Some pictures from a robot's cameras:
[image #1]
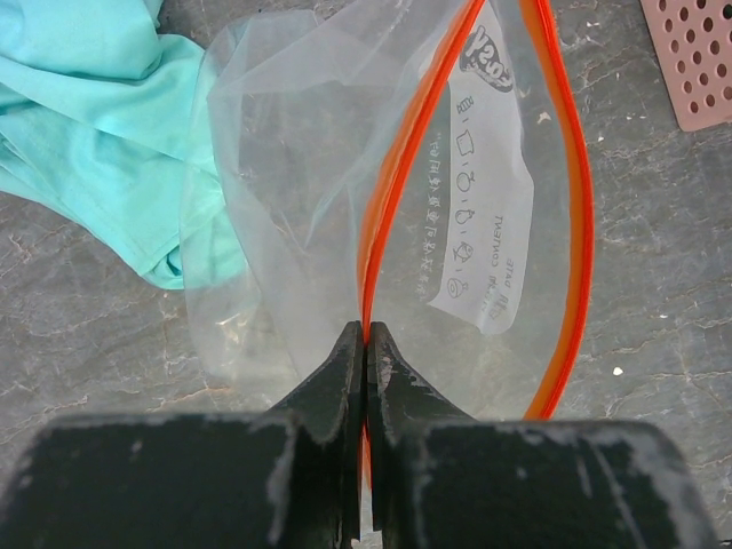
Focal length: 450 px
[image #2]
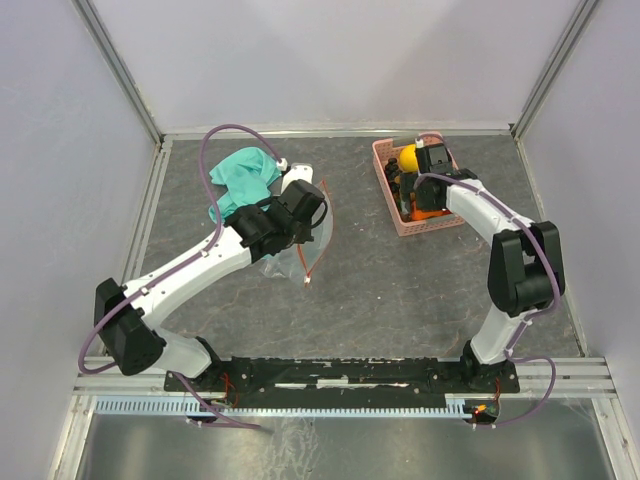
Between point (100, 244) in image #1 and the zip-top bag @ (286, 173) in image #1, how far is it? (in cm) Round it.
roughly 15 centimeters
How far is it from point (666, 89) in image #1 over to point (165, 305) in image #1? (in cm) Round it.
roughly 41 centimeters
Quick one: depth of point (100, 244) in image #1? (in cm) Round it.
roughly 33 centimeters
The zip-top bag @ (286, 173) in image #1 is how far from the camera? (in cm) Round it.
roughly 32 centimeters
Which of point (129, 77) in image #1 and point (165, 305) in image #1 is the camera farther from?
point (165, 305) in image #1
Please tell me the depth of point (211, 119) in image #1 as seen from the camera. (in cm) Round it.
roughly 31 centimeters
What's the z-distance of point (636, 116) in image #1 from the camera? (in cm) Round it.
roughly 33 centimeters
